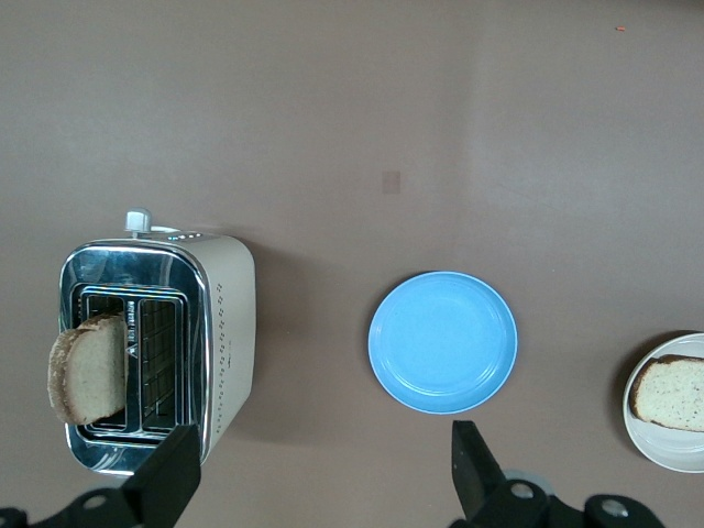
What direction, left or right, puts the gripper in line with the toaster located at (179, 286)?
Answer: left
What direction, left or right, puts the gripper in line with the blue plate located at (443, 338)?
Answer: right
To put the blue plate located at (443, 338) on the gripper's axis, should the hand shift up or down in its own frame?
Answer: down
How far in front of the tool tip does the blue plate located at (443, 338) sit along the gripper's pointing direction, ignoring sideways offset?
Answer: approximately 41.9 cm
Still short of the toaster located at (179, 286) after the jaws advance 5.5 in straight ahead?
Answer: yep
